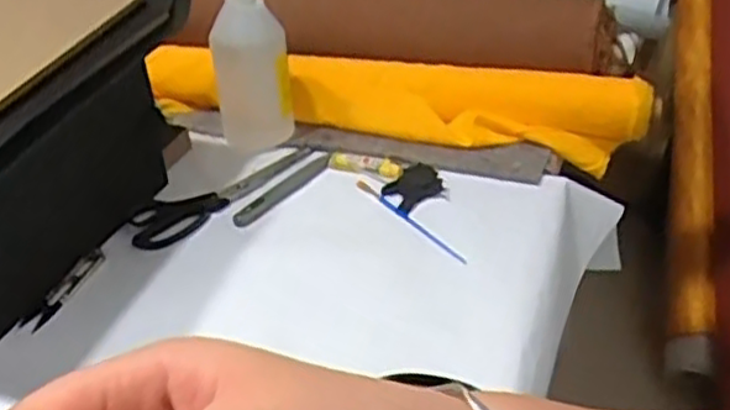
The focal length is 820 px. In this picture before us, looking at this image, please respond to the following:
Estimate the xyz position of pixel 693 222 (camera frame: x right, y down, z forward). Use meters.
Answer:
(0.590, 0.032, 1.464)

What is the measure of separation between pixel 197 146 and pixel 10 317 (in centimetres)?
30.2

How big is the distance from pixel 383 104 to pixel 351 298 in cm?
28.7

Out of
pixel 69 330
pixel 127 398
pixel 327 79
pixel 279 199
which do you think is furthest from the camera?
pixel 327 79

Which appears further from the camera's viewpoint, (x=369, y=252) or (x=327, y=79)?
(x=327, y=79)

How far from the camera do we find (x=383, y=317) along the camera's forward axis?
2.314 ft

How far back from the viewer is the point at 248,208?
80.8cm

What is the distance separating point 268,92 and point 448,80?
0.651 ft

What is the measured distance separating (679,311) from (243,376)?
1397 mm

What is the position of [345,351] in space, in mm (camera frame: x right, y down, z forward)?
(-17, 124, 698)

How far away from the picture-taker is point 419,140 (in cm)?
90.1

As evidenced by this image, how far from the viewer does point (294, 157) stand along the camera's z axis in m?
0.886

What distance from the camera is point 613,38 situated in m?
0.906

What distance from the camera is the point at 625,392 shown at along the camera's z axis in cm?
145.5

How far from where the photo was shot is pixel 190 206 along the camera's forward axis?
816 millimetres

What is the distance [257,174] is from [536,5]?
0.354 m

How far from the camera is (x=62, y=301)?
0.713 meters

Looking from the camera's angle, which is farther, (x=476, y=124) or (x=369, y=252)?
(x=476, y=124)

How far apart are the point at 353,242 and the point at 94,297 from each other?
23.3cm

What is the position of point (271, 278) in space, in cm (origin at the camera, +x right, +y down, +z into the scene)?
(-8.4, 6.6, 73.9)

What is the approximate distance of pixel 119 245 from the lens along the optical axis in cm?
77.0

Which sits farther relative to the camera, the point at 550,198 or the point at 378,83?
the point at 378,83

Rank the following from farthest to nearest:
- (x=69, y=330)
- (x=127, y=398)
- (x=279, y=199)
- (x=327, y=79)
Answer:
(x=327, y=79) > (x=279, y=199) > (x=69, y=330) > (x=127, y=398)
